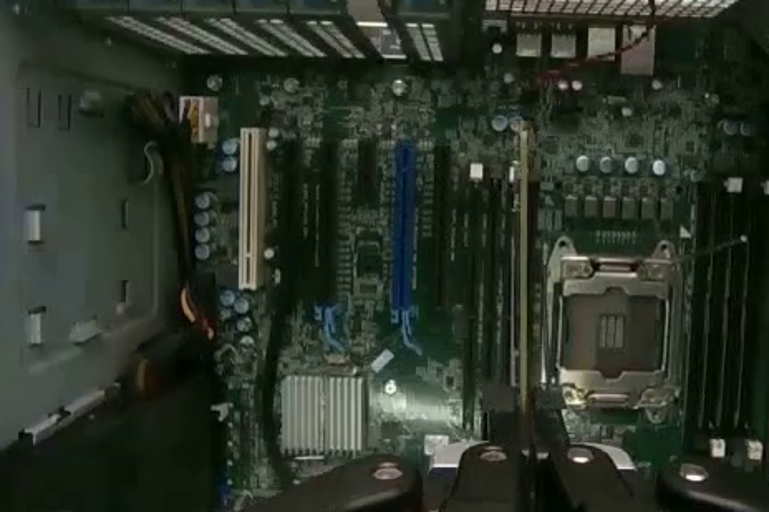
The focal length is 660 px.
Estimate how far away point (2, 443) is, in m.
0.23
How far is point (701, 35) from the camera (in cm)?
35.5
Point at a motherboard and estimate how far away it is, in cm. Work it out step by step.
Pixel: (428, 234)
Edge pixels: (215, 283), (745, 236)
Span in pixels = sqrt((745 - 215)^2 + (283 - 236)^2) = 532 px
Actual span: about 29.5 cm
Depth = focal length * actual span / span in pixels = 660 * 29.5 / 532 = 36.6 cm
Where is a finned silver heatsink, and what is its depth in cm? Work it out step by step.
Pixel: (322, 406)
Edge pixels: (282, 415), (367, 415)
Span in pixels = 367 - 282 = 85 px
Actual span: about 4.7 cm
Depth = focal length * actual span / span in pixels = 660 * 4.7 / 85 = 36.5 cm
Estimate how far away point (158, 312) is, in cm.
33.7
